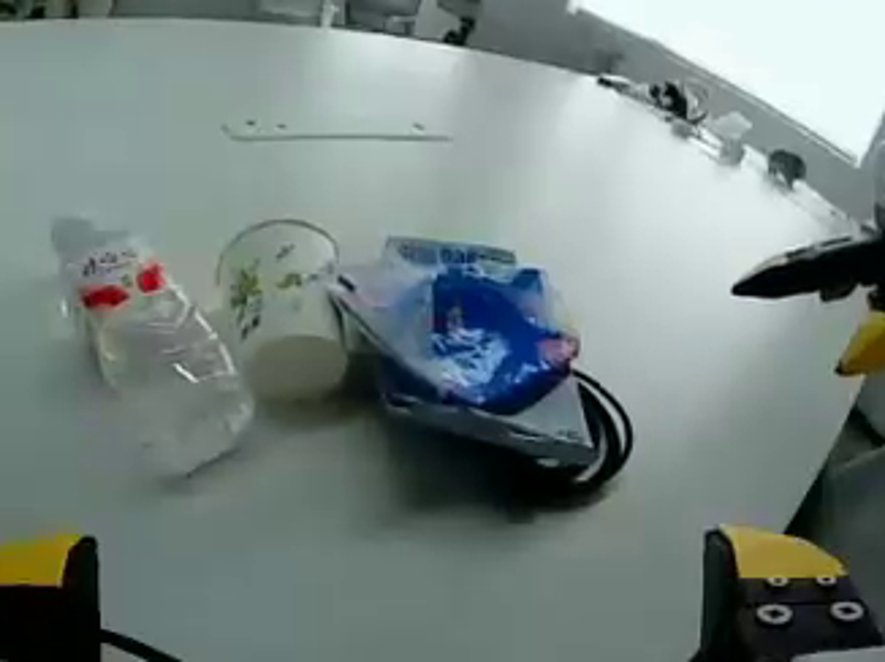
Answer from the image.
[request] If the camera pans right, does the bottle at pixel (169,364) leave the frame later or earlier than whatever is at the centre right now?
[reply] earlier
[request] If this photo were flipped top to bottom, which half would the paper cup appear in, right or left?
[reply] left
